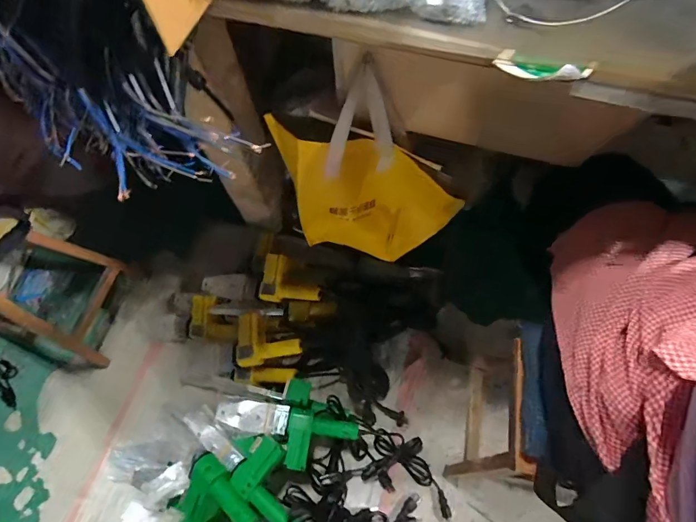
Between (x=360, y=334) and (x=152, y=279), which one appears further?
(x=152, y=279)

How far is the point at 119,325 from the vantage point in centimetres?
102.1

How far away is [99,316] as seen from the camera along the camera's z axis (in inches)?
39.59

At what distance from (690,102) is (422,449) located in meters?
0.813

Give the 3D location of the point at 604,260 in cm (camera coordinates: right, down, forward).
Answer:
(28.8, -0.1, 42.6)

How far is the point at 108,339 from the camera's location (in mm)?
1004

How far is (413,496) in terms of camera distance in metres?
0.837

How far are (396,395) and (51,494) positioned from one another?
839mm

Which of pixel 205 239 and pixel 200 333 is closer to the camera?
pixel 200 333

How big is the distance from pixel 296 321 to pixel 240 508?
39.3 cm

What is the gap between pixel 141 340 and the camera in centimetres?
102.6

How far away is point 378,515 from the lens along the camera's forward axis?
2.619ft

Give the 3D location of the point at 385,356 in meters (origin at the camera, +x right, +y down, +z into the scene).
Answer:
(0.095, 0.242, 0.955)

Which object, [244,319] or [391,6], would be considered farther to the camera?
[244,319]

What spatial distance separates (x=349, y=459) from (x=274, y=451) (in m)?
0.218

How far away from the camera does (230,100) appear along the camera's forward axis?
0.671 m

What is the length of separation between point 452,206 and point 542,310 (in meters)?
0.564

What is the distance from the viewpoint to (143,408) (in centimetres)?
92.7

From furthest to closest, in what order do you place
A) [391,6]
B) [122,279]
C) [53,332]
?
[122,279], [53,332], [391,6]

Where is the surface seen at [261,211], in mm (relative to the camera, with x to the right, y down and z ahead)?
(-225, -130, 988)

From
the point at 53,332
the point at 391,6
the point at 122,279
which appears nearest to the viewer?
the point at 391,6

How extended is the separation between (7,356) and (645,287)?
4.412ft

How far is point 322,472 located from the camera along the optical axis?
874 millimetres
